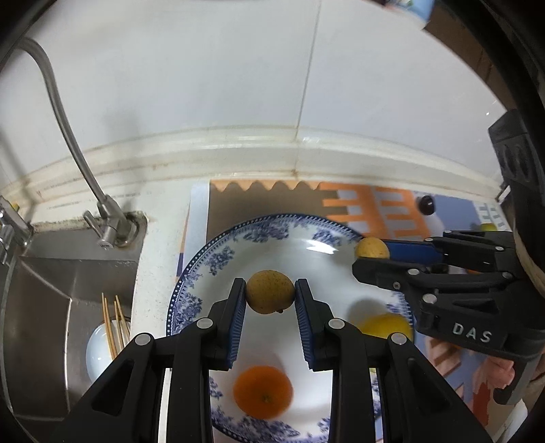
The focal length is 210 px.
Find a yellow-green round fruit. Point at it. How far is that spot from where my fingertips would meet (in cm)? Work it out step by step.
Where the fingertips would meet: pixel (269, 286), depth ≈ 13.1 cm
Yellow-green round fruit: pixel (269, 291), depth ≈ 10.7 cm
Ahead = object depth - fingertip depth = 10.7 - 13.1 = -2.4 cm
Right of the fingertips ≈ 0.0 cm
Down from the fingertips ≈ -0.3 cm
Total distance = √(ahead² + right² + down²) = √((-2.4)² + 0.0² + (-0.3)²) = 2.4 cm
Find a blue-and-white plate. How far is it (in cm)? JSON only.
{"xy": [313, 248], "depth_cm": 19.8}
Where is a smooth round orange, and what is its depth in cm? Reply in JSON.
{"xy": [262, 391], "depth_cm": 10.2}
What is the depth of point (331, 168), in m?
0.267
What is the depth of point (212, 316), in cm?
8.5
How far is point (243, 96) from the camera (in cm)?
19.0
